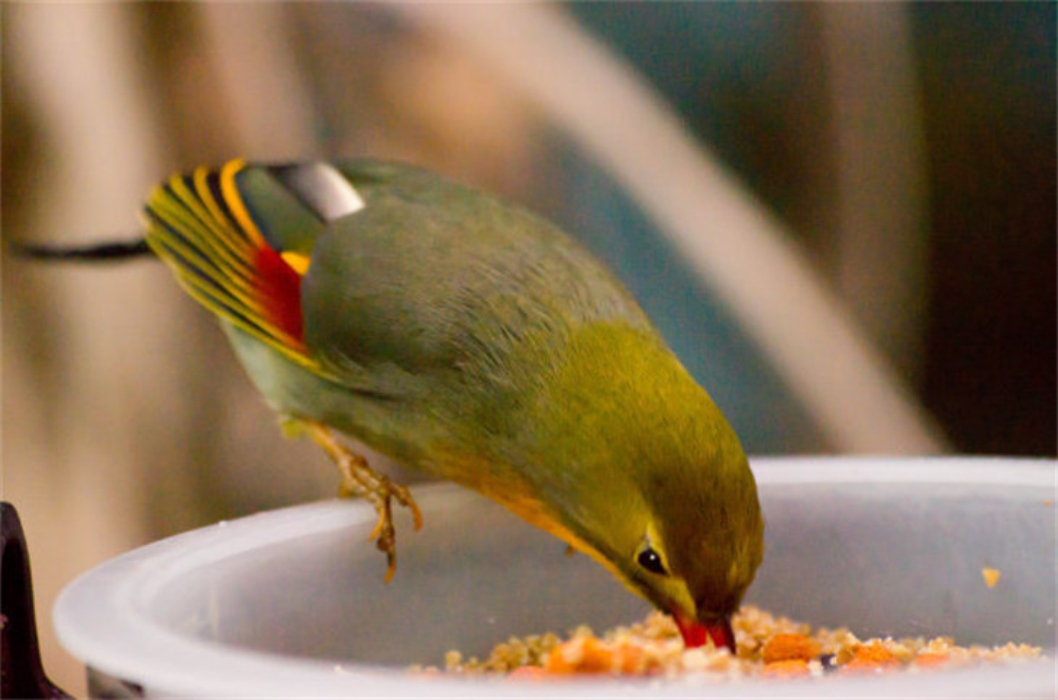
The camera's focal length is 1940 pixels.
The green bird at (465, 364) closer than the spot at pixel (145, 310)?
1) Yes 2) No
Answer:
1) Yes
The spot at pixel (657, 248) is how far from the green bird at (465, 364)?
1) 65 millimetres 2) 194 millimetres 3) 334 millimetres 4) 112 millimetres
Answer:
4) 112 millimetres
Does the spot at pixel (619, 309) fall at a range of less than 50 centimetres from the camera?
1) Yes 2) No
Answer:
1) Yes
